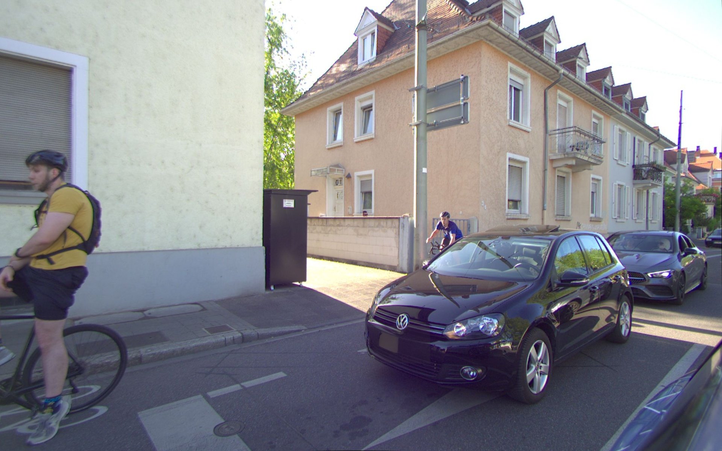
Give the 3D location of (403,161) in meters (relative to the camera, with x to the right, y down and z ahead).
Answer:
(1.86, -2.26, 14.71)

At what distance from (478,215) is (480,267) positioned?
716cm

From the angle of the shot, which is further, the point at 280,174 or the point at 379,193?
the point at 280,174

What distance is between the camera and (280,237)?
743 centimetres

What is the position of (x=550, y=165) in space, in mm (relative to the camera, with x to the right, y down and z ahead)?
(8039, -2206, 15418)

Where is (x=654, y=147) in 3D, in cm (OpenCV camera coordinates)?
(2071, -489, 2594)

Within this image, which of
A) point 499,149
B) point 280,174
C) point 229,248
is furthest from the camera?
point 280,174

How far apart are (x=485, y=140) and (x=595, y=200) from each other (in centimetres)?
1155

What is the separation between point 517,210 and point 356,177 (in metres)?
6.85

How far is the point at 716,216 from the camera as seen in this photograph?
44.5 m

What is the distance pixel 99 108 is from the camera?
5.54m

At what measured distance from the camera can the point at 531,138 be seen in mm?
14214

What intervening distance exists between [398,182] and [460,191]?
9.55 ft

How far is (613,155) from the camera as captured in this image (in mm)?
20384

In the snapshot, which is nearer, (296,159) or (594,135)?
(594,135)

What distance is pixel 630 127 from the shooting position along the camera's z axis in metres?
22.3

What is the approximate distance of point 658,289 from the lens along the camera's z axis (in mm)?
7071

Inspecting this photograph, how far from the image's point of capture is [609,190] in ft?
66.2

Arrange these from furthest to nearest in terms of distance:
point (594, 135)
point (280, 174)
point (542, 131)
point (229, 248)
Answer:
point (280, 174) > point (594, 135) > point (542, 131) > point (229, 248)

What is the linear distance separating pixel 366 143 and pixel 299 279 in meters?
9.85

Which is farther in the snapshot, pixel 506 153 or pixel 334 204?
pixel 334 204

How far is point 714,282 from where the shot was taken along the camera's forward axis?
31.8 feet

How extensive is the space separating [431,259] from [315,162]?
15.5 meters
